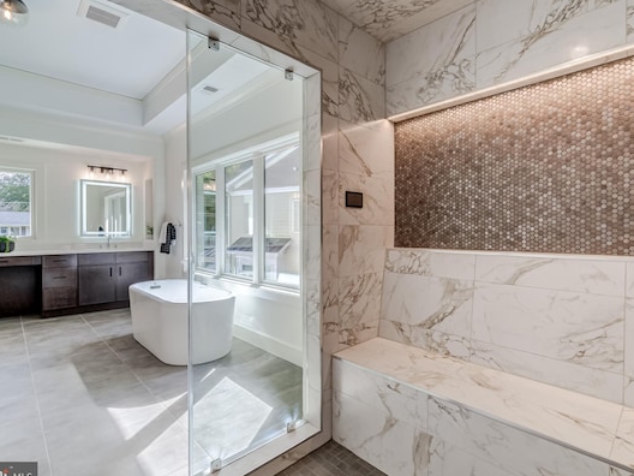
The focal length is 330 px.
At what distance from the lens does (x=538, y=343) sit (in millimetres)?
1721

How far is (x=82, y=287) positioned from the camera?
532cm

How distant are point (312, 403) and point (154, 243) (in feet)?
15.5

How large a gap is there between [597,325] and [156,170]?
6082 millimetres

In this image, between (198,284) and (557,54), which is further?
(198,284)

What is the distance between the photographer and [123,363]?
338 centimetres

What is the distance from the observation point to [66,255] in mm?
5176

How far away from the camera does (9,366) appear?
3.37m

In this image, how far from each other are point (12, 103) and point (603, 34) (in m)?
5.99

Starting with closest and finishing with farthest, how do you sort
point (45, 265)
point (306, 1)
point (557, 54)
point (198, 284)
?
point (557, 54) → point (306, 1) → point (198, 284) → point (45, 265)

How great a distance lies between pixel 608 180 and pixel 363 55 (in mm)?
1696

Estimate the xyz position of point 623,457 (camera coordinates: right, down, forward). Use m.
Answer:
(1.12, 0.80, 1.13)

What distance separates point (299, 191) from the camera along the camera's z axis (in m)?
2.58

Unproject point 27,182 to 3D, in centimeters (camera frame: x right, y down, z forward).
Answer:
(-443, -87, 534)

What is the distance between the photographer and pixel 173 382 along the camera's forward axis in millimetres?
2955

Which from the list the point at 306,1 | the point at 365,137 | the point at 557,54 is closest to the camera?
the point at 557,54

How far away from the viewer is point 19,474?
6.33 feet

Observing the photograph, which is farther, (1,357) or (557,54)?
(1,357)

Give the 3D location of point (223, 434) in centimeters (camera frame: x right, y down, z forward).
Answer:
(-58, 123, 213)

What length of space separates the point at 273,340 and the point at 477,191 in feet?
6.93

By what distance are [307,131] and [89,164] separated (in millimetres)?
5200

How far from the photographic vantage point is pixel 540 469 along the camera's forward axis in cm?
128

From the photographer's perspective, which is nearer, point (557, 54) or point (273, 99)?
point (557, 54)
